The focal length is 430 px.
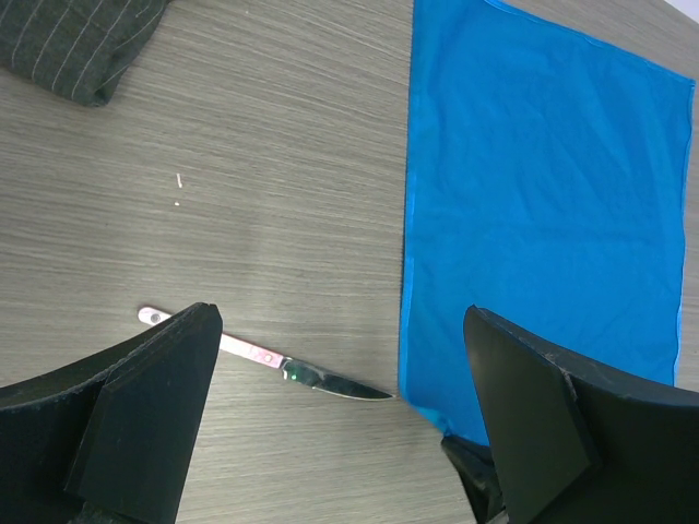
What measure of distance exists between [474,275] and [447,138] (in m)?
0.143

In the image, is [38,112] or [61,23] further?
[38,112]

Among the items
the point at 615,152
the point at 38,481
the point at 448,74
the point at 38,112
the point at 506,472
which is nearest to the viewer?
the point at 38,481

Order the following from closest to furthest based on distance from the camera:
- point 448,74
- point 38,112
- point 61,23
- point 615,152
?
point 61,23, point 38,112, point 448,74, point 615,152

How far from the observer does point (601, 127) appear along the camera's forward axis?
1.730 ft

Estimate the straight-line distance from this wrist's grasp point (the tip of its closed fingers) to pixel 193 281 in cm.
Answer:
21.3

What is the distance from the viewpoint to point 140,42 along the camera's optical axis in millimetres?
293

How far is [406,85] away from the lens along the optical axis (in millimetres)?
405

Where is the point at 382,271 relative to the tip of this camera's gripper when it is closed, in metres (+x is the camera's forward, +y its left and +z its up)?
(0.251, -0.033, 0.012)

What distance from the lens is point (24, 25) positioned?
246 millimetres

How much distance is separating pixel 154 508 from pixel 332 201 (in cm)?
29.9

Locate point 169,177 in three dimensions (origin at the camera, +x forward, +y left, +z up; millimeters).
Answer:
(318, 134, 65)

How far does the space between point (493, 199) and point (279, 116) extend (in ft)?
0.789

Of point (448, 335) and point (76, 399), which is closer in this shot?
point (76, 399)

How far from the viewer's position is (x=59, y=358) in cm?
29.1

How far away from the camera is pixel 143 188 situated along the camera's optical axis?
1.018 ft

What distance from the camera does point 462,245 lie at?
1.442 feet

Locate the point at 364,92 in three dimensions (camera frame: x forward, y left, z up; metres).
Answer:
(0.385, -0.012, 0.155)

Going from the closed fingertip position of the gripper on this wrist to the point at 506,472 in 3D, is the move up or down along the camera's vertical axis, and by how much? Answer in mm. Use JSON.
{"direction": "down", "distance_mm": 37}

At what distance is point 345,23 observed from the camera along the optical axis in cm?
37.6

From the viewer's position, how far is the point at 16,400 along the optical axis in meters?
0.067

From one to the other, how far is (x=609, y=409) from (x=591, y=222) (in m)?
0.530

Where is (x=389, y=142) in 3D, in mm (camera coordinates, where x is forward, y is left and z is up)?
(399, -36, 113)

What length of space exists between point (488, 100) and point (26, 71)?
15.55 inches

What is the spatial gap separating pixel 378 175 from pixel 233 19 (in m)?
0.173

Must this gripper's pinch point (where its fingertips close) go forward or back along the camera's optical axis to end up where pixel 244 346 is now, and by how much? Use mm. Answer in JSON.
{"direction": "forward", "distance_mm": 196}

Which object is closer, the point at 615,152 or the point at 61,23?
the point at 61,23
